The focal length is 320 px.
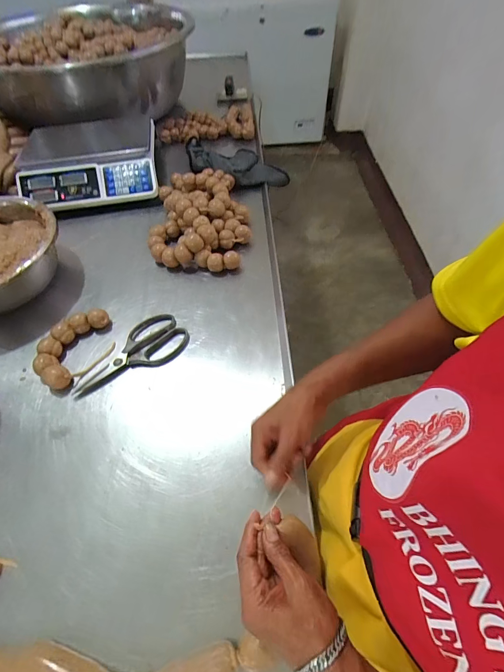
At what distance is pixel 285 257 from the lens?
5.883 ft

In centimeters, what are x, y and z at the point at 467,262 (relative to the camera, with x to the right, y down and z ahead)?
(21.5, -7.3, 32.3)

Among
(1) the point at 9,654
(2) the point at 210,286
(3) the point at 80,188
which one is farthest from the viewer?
(3) the point at 80,188

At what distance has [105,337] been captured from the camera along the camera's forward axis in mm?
594

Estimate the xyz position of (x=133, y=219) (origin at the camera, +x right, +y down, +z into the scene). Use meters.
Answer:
(-0.284, -0.279, 0.781)

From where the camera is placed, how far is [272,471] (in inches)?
15.09

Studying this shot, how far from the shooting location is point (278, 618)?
280 mm

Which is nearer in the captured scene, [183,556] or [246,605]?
[246,605]

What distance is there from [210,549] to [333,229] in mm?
1743

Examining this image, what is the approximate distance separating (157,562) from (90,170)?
0.792 metres

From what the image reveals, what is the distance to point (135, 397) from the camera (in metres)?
0.521

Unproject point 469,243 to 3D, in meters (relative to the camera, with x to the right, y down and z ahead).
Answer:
(1.166, -0.497, 1.742)

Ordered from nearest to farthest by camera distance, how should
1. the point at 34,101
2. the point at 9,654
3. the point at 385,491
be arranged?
1. the point at 385,491
2. the point at 9,654
3. the point at 34,101

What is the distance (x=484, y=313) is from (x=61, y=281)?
763 mm

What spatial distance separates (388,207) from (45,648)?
5.972ft

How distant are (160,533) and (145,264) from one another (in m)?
0.504

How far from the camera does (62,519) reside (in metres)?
0.428

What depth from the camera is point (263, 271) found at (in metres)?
0.659

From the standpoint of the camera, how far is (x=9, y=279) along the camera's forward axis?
1.759 ft

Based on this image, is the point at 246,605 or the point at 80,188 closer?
the point at 246,605

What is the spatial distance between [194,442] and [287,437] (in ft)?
0.519

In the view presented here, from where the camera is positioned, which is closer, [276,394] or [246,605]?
[246,605]

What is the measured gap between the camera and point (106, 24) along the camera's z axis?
1024 mm
